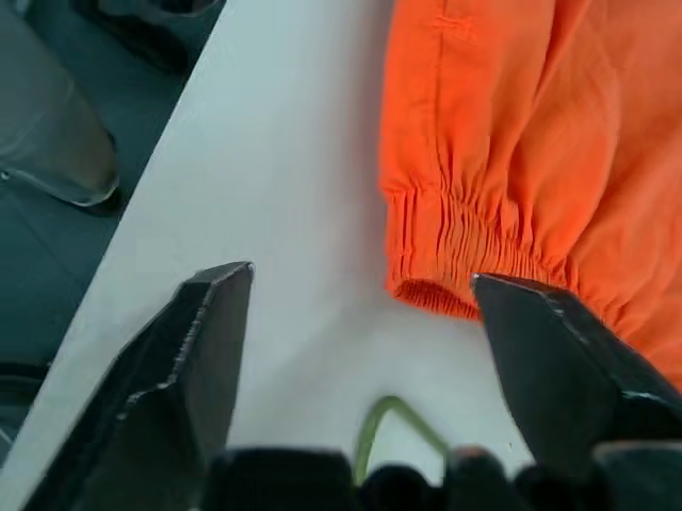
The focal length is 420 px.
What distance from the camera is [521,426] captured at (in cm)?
7.8

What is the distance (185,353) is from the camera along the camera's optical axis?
0.063 meters

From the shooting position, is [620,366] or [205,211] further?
[205,211]

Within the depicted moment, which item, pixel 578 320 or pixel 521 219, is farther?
pixel 521 219

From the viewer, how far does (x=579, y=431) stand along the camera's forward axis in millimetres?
65

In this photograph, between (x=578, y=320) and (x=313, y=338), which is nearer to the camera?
(x=578, y=320)

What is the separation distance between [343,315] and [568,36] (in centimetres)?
14.0

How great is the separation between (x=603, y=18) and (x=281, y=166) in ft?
0.500

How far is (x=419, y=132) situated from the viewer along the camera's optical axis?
13.8 cm

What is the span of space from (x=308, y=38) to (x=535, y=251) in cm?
11.4

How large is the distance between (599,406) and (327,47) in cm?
13.9

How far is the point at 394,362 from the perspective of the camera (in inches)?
5.77

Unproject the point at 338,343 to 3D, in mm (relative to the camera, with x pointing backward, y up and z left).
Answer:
(-142, -29, -1)

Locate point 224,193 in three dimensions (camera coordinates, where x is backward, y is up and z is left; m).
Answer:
(-0.134, 0.020, 0.035)

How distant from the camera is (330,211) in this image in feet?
0.475

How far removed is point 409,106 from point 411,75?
0.42 inches

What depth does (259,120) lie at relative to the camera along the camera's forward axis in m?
0.140

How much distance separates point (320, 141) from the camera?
14.7 centimetres

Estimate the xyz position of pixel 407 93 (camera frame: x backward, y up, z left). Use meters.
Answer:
(-0.139, 0.054, -0.024)

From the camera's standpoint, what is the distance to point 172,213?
12.5 cm

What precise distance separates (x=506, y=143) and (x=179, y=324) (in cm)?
13.0
